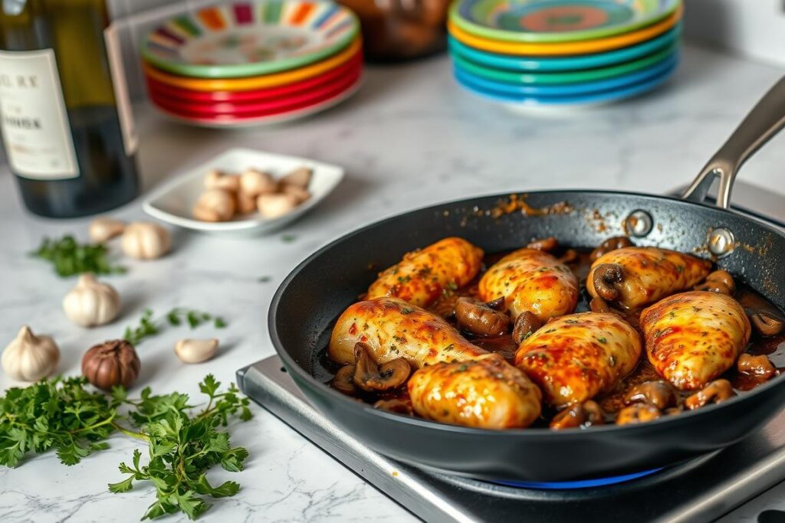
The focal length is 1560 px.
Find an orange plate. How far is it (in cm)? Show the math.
Position in the image: (565, 45)
Edge pixels: (458, 40), (678, 21)
Apparent size = sqrt((678 - 458)^2 + (40 - 21)^2) = 221 px
True size ≈ 20.1 cm
Distance from the camera = focal length * true size / apparent size = 1560 * 20.1 / 221 = 141.9 cm
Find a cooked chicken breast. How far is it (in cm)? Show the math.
Position in the image: (398, 334)
Edge pixels: (333, 328), (484, 351)
Apparent size = sqrt((484 - 333)^2 + (351 - 328)^2) = 153 px
True size ≈ 9.9 cm
Distance from the camera = focal length * true size / apparent size = 1560 * 9.9 / 153 = 100.9 cm
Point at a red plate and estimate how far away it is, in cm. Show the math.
Position in the image: (255, 93)
Edge pixels: (150, 93), (357, 71)
Apparent size = sqrt((357 - 150)^2 + (93 - 71)^2) = 208 px
True size ≈ 19.2 cm
Distance from the camera = focal length * true size / apparent size = 1560 * 19.2 / 208 = 144.0 cm
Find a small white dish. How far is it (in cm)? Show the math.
Position in the image: (238, 161)
Edge pixels: (142, 207), (343, 175)
Apparent size = sqrt((343 - 142)^2 + (207 - 175)^2) = 204 px
True size ≈ 17.2 cm
Distance from the camera = focal length * true size / apparent size = 1560 * 17.2 / 204 = 131.5 cm
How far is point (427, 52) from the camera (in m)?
1.624
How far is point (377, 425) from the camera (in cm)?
91.6
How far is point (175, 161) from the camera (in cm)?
143.2
